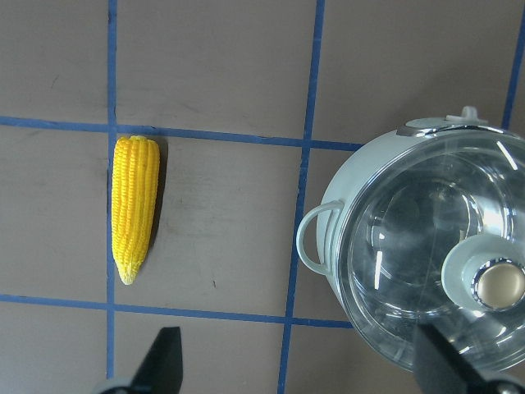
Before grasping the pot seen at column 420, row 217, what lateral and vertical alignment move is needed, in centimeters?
16.8 centimetres to the right and 0.6 centimetres up
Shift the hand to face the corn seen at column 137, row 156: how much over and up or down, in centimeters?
15.7 centimetres to the left and 7.6 centimetres up
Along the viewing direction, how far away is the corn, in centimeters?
43.0 centimetres
